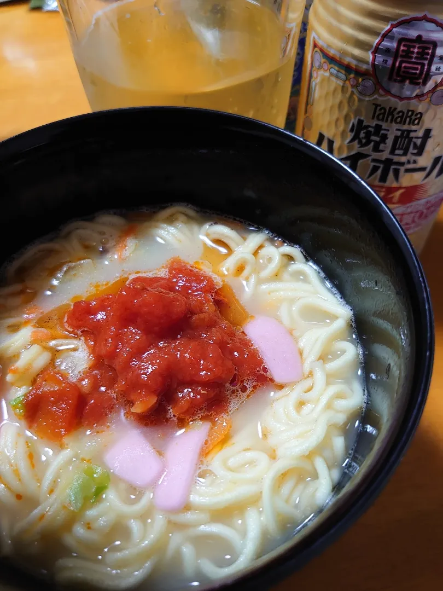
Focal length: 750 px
The distance from the camera to the green vegetable piece at (87,486) is 0.216 m.
To grasp the green vegetable piece at (87,486), the gripper must open about 0.009 m.
The width across the tomato topping at (150,355) works out to 0.055 m.
The longest measurement of the green vegetable piece at (87,486) is around 0.015 m.
From where the picture was taken, the tomato topping at (150,355) is about 0.226 m away.
